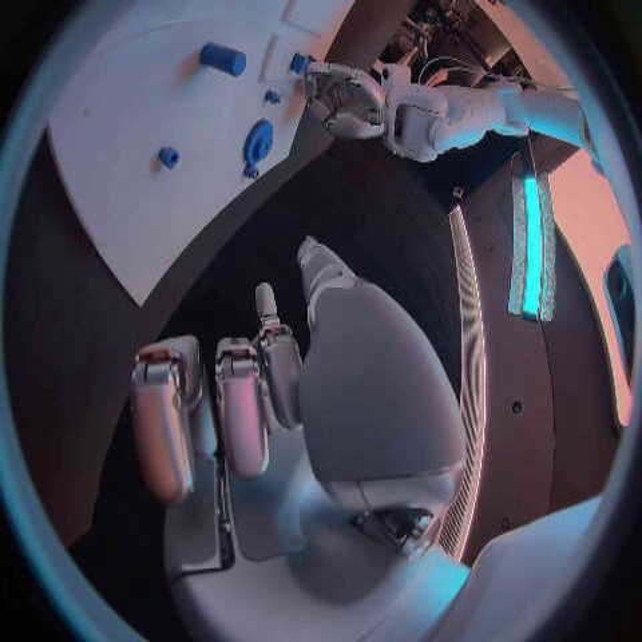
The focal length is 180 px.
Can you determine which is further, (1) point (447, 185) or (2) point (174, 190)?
(1) point (447, 185)

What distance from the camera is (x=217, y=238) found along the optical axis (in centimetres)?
30.4

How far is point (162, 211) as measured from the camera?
5.35 inches

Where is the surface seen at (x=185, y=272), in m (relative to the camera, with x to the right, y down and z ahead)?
(-0.220, -0.066, 0.253)

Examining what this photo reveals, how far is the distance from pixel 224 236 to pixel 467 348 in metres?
1.76

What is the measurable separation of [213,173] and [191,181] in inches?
1.51

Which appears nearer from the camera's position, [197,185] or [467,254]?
[197,185]

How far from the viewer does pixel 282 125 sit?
0.25 metres

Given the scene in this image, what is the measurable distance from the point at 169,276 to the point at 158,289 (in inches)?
0.90

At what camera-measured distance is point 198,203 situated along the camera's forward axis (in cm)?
19.2

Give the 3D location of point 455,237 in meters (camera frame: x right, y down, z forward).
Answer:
(1.798, -0.863, 1.815)

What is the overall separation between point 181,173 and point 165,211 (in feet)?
0.12

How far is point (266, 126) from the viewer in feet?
0.66

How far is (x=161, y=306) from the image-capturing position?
0.742ft

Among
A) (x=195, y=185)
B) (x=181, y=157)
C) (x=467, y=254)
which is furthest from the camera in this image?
(x=467, y=254)

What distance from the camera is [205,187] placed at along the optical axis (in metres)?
0.18

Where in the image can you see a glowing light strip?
[534,246]

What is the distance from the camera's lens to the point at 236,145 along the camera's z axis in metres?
0.18
